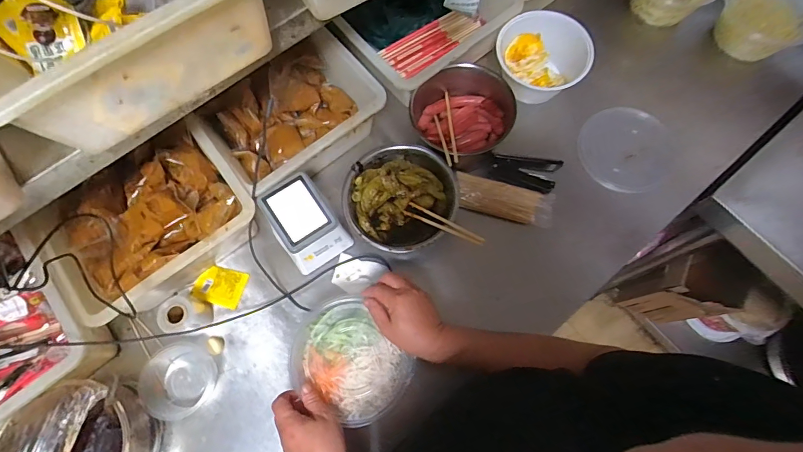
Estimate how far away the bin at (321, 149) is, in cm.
69.3
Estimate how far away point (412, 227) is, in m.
0.650
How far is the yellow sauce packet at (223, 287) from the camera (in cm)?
66.6
